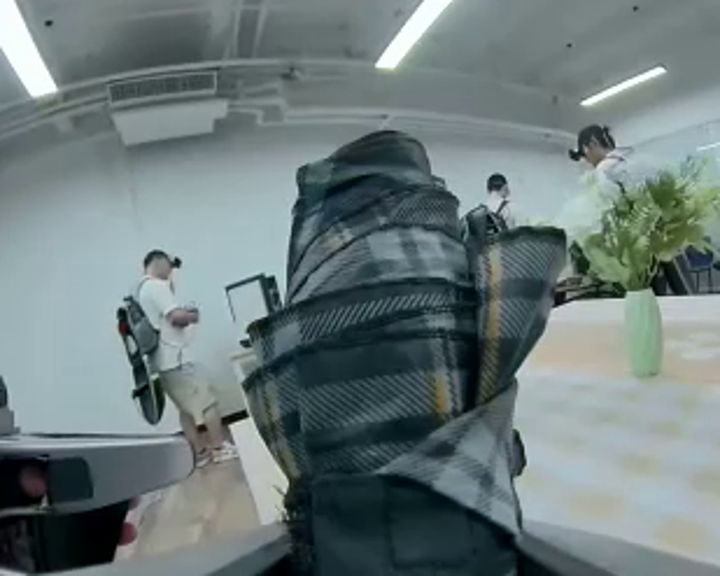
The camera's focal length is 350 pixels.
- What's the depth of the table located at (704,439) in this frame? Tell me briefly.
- The distance between the lens and the table located at (704,439) is 235 mm.
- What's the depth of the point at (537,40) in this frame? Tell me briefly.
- The distance between the lens and the point at (537,40) is 4135 mm.
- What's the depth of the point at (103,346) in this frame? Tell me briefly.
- The distance between the lens and the point at (103,346) is 3099 mm.
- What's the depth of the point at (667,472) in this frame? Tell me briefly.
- The distance between the lens and the point at (667,472) is 219 mm.
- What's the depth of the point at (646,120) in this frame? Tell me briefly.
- The distance between the lens and the point at (646,120) is 4546 mm.
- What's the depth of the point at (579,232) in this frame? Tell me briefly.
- The distance between the lens and the point at (579,232) is 429 mm.
